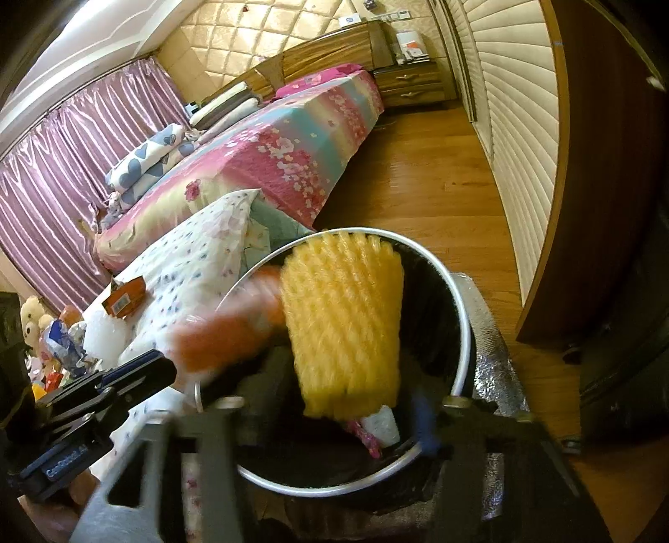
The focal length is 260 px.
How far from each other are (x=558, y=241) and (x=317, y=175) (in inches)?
30.72

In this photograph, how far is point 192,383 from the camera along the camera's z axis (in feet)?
0.531

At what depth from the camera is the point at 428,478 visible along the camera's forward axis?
0.321 feet

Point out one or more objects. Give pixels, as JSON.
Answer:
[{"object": "pink scrap", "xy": [368, 438]}, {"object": "yellow foam net", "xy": [342, 326]}]

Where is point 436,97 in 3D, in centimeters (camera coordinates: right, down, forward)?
(74.9, -147.7, 149.3)

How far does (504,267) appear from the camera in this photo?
25.08 inches

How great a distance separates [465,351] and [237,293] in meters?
0.184

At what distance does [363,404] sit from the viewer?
0.275 ft

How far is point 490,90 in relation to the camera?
22.86 inches

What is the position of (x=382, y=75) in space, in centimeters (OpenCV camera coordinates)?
(33.0, -165.6, 148.8)

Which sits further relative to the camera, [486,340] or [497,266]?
[497,266]

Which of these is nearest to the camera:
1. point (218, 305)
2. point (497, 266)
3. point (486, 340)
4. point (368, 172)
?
point (218, 305)

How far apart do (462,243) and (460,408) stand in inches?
30.95

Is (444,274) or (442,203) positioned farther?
(442,203)

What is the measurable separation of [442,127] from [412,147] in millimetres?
385

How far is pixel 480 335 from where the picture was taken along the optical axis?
346mm

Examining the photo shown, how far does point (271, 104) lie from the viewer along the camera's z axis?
4.388 feet

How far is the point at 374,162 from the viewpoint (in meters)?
1.280
